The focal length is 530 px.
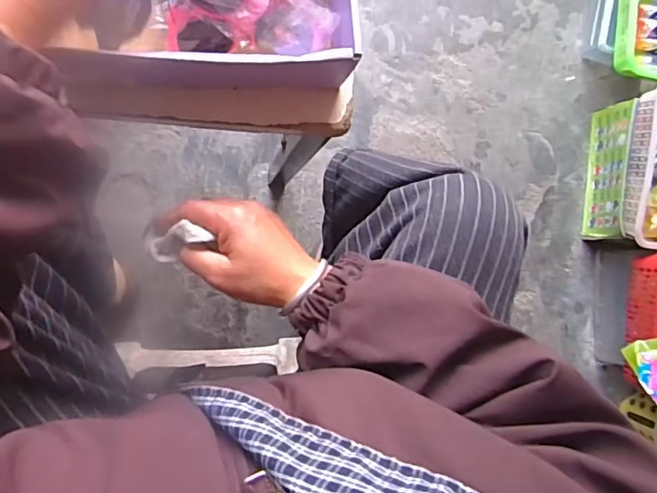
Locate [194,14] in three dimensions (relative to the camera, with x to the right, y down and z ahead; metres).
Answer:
(-0.106, -0.184, 0.422)

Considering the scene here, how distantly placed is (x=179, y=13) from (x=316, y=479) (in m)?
0.361

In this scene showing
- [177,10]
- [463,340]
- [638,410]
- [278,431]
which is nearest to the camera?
[278,431]

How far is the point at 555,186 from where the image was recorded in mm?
969

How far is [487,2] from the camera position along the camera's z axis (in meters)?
0.950

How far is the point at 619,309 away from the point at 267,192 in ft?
2.125

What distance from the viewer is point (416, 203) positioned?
0.482 m

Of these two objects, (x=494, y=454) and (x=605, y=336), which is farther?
(x=605, y=336)

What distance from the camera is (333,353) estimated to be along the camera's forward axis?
375mm

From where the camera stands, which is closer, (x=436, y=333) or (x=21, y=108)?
(x=21, y=108)

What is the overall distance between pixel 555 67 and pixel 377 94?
34.4 cm

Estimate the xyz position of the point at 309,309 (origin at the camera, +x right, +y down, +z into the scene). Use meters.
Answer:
(-0.014, 0.047, 0.401)

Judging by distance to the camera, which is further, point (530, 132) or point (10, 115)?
point (530, 132)

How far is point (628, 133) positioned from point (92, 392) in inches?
34.74

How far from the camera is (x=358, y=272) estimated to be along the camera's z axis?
1.337ft

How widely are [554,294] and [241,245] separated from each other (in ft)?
2.470

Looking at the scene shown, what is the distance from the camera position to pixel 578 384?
0.364m

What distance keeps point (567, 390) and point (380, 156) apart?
36.9 cm

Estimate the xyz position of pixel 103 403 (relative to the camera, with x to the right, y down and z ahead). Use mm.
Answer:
(-191, 133, 463)

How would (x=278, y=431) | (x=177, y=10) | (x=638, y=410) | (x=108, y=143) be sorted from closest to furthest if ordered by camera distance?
(x=278, y=431), (x=177, y=10), (x=108, y=143), (x=638, y=410)

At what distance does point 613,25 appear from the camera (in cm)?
92.0

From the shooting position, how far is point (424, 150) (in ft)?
3.091

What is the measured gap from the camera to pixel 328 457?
0.783 ft
